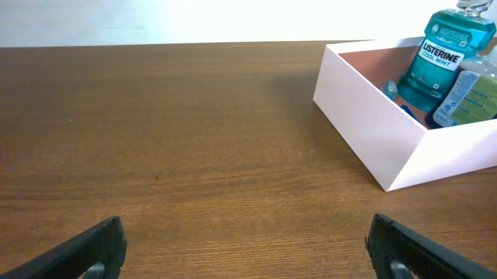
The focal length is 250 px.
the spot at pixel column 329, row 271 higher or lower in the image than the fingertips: lower
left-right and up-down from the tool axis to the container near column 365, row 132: 0.140 m right and 0.053 m down
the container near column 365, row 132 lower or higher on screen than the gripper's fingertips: higher
